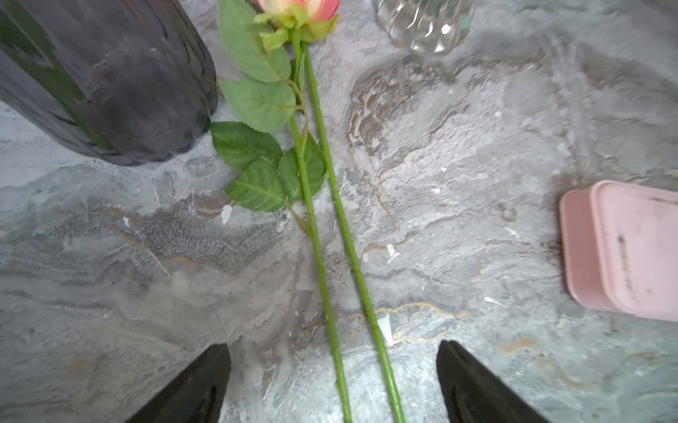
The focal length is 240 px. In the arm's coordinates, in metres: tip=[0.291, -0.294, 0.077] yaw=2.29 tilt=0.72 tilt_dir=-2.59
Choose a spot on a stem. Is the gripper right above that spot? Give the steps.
Stem: pixel (378, 335)
Going straight down, the gripper lands at: (319, 322)
Error right in the image ≈ 0.037 m
Error up in the image ≈ -0.007 m
Image right, in the arm's axes = (cos(yaw), sin(yaw)) = (cos(2.29), sin(2.29)) = (-0.659, 0.752)
Image up, in the arm's axes = (-sin(yaw), cos(yaw)) = (-0.752, -0.659)
Move = error right * image right + error up * image up = 0.037 * (-0.659, 0.752) + (-0.007) * (-0.752, -0.659) = (-0.019, 0.032) m
New position = tip + move = (0.291, -0.294) + (-0.019, 0.032) = (0.272, -0.262) m
Length of the move = sqrt((-0.019)^2 + 0.032^2) = 0.037 m
Lined up (within 0.02 m)? 0.037 >= 0.02, so no
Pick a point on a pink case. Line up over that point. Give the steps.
Pink case: pixel (601, 278)
Going straight down, the gripper lands at: (319, 322)
Error right in the image ≈ 0.190 m
Error up in the image ≈ 0.025 m
Image right, in the arm's axes = (cos(yaw), sin(yaw)) = (cos(2.29), sin(2.29)) = (-0.659, 0.752)
Image up, in the arm's axes = (-sin(yaw), cos(yaw)) = (-0.752, -0.659)
Move = error right * image right + error up * image up = 0.190 * (-0.659, 0.752) + 0.025 * (-0.752, -0.659) = (-0.144, 0.126) m
New position = tip + move = (0.291, -0.294) + (-0.144, 0.126) = (0.147, -0.168) m
Length of the move = sqrt((-0.144)^2 + 0.126^2) = 0.191 m
Lined up to begin with (within 0.02 m)? 0.191 >= 0.02, so no
